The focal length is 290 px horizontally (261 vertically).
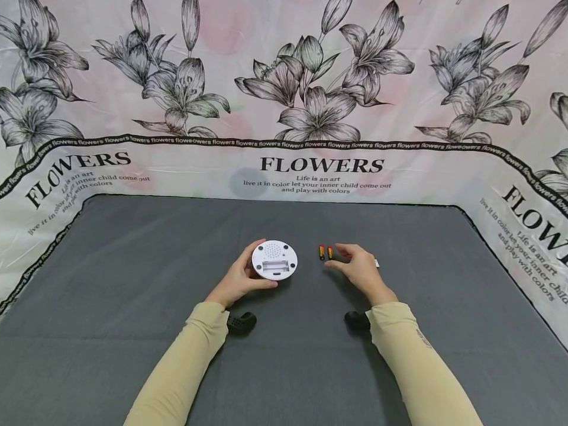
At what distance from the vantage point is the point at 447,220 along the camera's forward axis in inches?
31.59

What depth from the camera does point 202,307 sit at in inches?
18.62

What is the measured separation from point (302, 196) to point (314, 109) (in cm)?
26.2

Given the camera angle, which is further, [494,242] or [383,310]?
[494,242]

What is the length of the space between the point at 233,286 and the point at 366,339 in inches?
9.87

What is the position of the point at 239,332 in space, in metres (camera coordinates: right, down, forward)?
(-0.078, 0.232, 0.497)

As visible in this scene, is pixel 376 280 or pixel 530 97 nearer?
pixel 376 280

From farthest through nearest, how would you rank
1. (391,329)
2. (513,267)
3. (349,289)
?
(513,267) > (349,289) > (391,329)

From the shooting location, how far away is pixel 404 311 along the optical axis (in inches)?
18.36

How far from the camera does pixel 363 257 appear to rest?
0.561 meters

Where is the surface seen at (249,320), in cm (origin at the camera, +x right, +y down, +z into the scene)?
(-6.1, 21.0, 50.4)

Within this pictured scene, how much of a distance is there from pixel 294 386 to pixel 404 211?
0.573 m

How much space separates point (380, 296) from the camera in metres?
0.501

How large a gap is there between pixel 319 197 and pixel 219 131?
0.330 m

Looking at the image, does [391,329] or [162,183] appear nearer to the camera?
[391,329]

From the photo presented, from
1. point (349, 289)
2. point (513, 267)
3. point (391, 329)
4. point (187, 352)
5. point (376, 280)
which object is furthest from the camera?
point (513, 267)

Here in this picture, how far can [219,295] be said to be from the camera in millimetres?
498

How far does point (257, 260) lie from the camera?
55.5 cm

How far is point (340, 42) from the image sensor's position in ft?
1.766

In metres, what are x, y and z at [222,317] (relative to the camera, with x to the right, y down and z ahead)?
(-0.104, 0.195, 0.480)

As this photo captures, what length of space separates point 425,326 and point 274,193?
0.469 metres

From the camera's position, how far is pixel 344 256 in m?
0.649

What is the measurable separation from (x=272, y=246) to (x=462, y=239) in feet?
1.613
